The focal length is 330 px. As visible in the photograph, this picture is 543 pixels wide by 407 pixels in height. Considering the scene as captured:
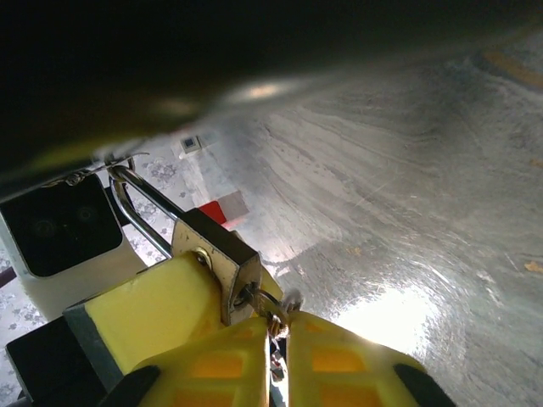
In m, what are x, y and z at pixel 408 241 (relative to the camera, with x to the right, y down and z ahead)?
(0.040, 0.011, 0.098)

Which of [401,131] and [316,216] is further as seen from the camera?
[316,216]

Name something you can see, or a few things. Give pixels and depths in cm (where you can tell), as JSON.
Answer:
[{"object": "padlock", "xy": [214, 253], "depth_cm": 8.9}, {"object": "key", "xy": [273, 318], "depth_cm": 8.6}, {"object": "red tag", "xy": [216, 211]}, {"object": "marbled table", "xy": [407, 170], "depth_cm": 8.6}]

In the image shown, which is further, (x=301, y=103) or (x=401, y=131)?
(x=301, y=103)

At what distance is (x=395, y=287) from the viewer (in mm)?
115

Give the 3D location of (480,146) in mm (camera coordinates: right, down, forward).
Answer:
(41, -11, 65)

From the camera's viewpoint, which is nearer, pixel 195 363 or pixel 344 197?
pixel 195 363

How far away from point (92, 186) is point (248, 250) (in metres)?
0.10

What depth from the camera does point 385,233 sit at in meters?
0.11

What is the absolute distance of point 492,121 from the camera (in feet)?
0.20

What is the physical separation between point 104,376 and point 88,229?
0.07 meters

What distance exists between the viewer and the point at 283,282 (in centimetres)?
26.2

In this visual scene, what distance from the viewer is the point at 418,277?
10.1 cm

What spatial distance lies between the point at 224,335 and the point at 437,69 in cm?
7.4

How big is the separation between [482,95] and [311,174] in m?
0.08

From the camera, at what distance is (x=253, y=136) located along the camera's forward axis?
0.608 ft

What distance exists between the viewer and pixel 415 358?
0.401ft

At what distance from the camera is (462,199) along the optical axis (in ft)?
0.24
